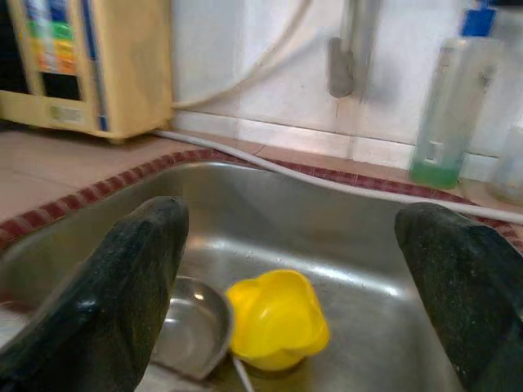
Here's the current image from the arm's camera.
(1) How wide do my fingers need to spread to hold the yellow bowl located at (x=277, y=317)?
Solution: 9.9 cm
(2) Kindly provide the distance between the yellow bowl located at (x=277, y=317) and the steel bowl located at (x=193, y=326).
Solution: 10.1 cm
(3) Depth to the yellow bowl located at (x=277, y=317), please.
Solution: 37.2 cm
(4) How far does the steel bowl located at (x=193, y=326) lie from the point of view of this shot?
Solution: 38.7 cm
